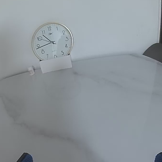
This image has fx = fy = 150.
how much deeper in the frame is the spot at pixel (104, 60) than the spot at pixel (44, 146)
480 millimetres
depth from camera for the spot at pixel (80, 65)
912 millimetres
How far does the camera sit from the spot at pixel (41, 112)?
599 millimetres
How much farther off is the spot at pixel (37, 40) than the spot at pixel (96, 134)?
379 millimetres
